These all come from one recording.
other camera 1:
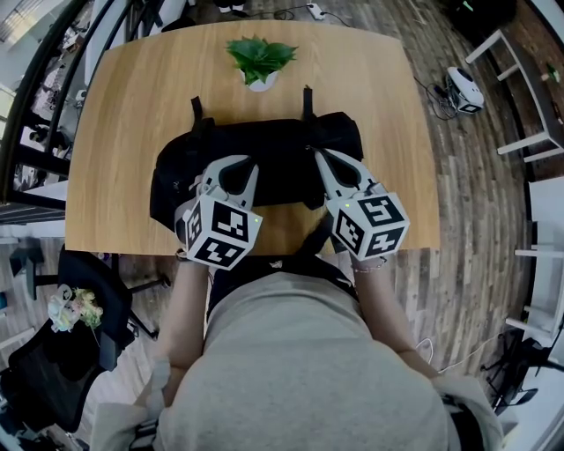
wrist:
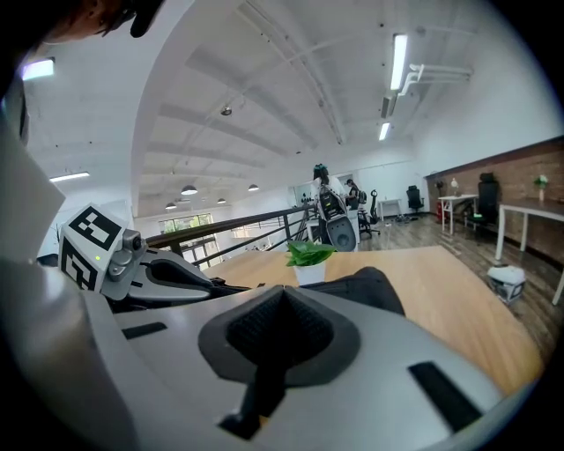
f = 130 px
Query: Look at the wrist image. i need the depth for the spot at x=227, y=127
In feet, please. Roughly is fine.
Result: 11 ft
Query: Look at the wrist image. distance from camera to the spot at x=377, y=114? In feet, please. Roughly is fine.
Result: 9 ft
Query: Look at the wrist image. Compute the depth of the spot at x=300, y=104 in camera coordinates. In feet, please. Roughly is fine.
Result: 9 ft
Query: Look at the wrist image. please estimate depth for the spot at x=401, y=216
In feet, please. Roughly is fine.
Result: 12 ft
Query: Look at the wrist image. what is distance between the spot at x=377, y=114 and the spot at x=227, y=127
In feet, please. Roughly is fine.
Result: 15 ft
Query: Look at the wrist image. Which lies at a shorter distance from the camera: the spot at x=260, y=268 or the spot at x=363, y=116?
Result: The spot at x=260, y=268
